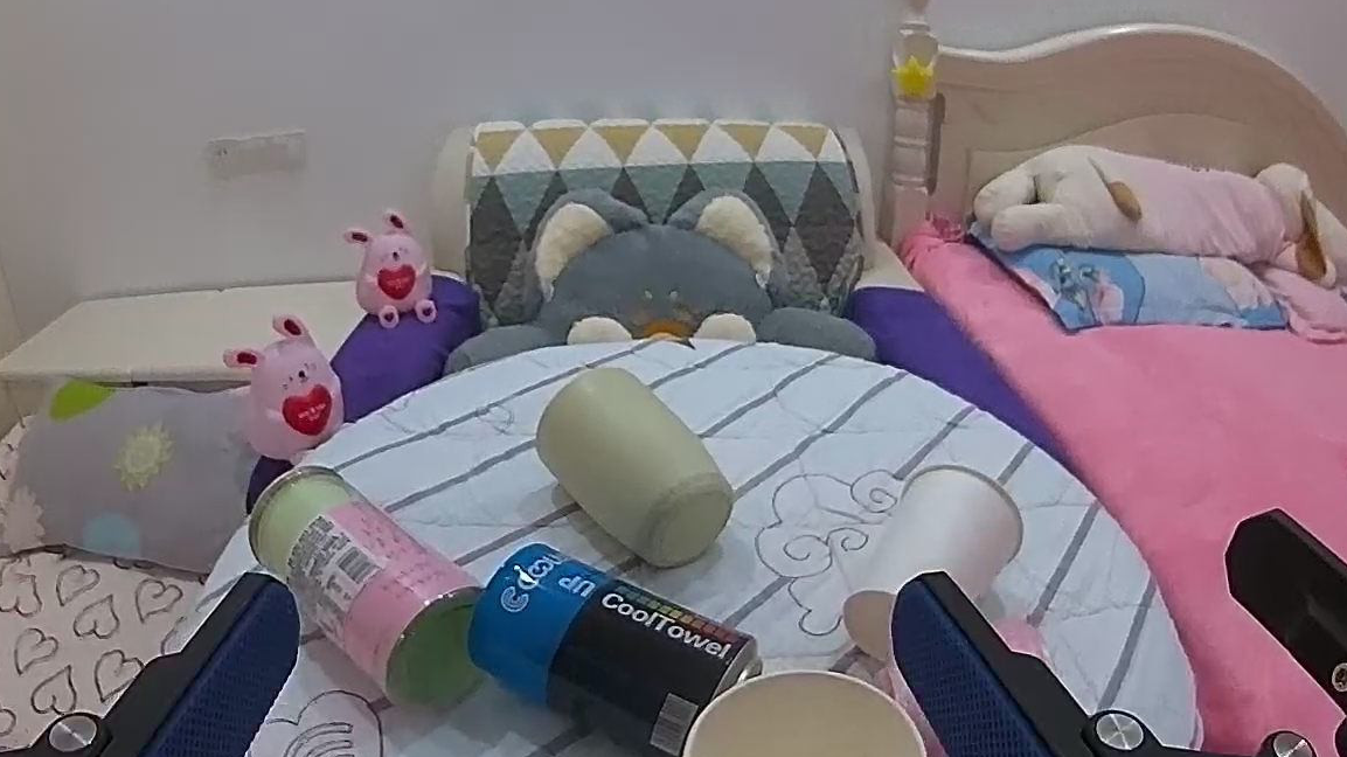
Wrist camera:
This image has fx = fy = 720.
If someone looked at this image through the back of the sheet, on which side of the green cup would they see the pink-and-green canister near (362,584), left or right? right
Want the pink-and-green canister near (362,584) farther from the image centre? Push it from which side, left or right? right
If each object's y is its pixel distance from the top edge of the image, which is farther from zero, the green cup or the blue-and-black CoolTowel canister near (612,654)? the blue-and-black CoolTowel canister
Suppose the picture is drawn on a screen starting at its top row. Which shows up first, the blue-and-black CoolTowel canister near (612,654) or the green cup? the green cup
